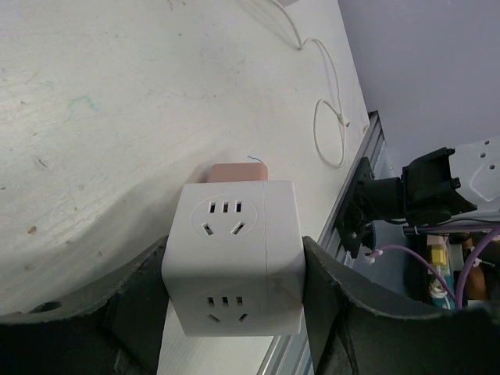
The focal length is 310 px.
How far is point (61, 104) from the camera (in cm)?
14.3
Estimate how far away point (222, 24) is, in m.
0.256
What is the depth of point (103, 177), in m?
0.156
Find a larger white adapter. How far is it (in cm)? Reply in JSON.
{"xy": [233, 267], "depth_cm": 12.0}
